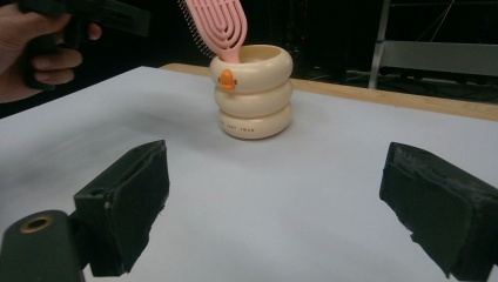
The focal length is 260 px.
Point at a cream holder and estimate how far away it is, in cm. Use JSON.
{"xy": [253, 89], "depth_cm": 28.8}
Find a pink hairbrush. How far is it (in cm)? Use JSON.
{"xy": [215, 17], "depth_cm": 29.2}
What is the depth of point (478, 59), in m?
1.278
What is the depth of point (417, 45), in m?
1.389
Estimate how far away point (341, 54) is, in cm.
163.6
